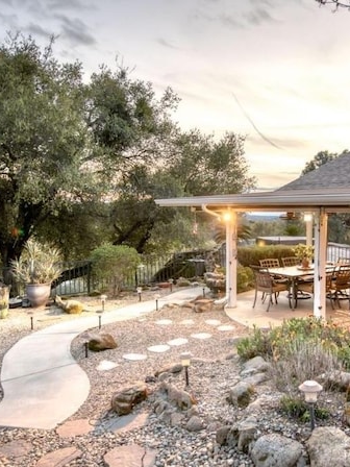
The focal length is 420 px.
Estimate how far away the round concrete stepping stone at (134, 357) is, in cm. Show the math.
Edges: (122, 357), (147, 357)
Actual size ≈ 37.5 cm
Size in the image = 147 - 122 = 25 px
Depth = focal length × actual size / size in the image = 420 × 37.5 / 25 = 630.0 cm
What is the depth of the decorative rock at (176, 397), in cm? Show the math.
Edges: (161, 388), (193, 404)
Actual size ≈ 35.0 cm
Size in the image = √((193 - 161)² + (404 - 388)²) = 36 px
Depth = focal length × actual size / size in the image = 420 × 35.0 / 36 = 408.3 cm
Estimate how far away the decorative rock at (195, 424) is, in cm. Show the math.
Edges: (184, 426), (204, 425)
Actual size ≈ 18.1 cm
Size in the image = √((204 - 184)² + (426 - 425)²) = 20 px
Depth = focal length × actual size / size in the image = 420 × 18.1 / 20 = 380.1 cm
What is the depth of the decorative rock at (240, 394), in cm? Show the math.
Edges: (227, 392), (253, 392)
Actual size ≈ 24.4 cm
Size in the image = 253 - 227 = 26 px
Depth = focal length × actual size / size in the image = 420 × 24.4 / 26 = 394.2 cm
